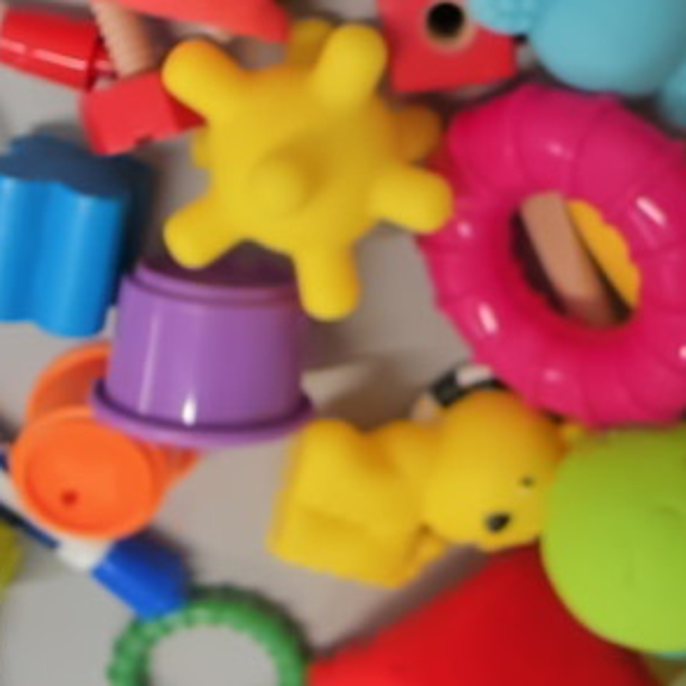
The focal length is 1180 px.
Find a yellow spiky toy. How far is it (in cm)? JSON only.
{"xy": [304, 152], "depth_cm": 27.9}
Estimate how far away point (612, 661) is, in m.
0.361
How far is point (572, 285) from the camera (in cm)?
32.8
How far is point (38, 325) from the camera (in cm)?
34.3
